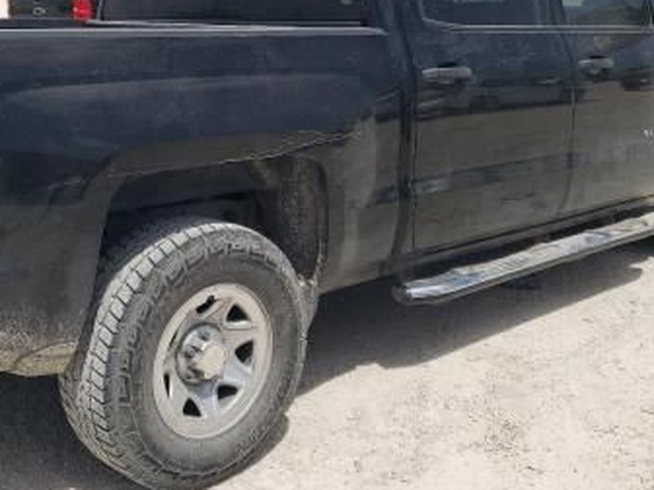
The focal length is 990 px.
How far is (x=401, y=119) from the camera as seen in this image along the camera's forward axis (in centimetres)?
370

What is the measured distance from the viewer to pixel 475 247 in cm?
432

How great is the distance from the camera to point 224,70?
308 cm

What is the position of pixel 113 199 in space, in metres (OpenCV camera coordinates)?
(-0.67, -0.14, 3.06)

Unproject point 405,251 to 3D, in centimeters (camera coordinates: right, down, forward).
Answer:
(30, 2, 393)

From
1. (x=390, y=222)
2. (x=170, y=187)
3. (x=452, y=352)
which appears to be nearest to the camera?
(x=170, y=187)

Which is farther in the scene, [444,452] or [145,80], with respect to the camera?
[444,452]

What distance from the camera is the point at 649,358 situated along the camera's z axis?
4.55 meters

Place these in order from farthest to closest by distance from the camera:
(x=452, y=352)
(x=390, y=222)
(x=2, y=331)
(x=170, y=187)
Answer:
(x=452, y=352) → (x=390, y=222) → (x=170, y=187) → (x=2, y=331)

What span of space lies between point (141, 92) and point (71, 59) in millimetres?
247

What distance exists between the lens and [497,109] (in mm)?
4122

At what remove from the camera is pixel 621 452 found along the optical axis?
12.0 feet

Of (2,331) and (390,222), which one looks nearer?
(2,331)

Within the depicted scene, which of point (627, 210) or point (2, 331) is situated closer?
point (2, 331)

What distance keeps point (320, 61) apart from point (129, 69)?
0.81 metres

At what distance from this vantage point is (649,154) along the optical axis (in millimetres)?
5179

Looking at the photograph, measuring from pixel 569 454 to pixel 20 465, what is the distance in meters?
1.91

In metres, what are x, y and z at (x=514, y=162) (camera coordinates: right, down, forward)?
(0.79, -0.35, 4.29)

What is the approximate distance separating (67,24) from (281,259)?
161 centimetres

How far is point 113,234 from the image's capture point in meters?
3.13

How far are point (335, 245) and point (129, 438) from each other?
107 centimetres

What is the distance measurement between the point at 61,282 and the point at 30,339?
0.18 meters

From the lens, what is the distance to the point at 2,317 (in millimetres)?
2680
